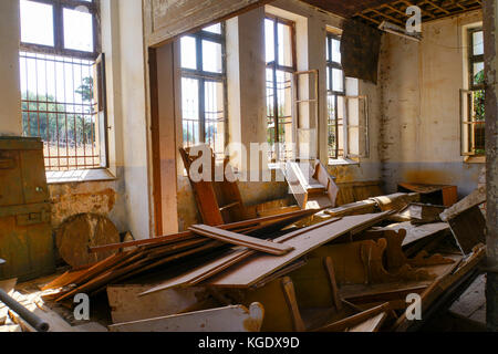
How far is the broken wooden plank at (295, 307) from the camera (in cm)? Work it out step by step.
Edge pixels: (284, 276), (301, 331)
Real size: about 36.2 cm
Size in the image = sqrt((301 - 284)^2 + (331 - 276)^2) = 58 px
Focal length: about 370 px
Distance = focal length * real size / size in the image = 370 * 36.2 / 58 = 230.9 cm
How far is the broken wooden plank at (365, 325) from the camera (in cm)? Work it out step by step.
Edge pixels: (348, 331), (386, 312)
Real size: about 24.2 cm
Size in the image = sqrt((386 - 348)^2 + (331 - 312)^2) = 42 px
Distance = focal length * real size / size in the image = 370 * 24.2 / 42 = 213.2 cm
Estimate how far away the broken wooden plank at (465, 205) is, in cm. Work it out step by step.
Edge pixels: (441, 219), (485, 192)
Real size: about 42.5 cm
Size in the image = sqrt((485 - 441)^2 + (219 - 192)^2) = 52 px
Distance = focal length * real size / size in the image = 370 * 42.5 / 52 = 302.4 cm
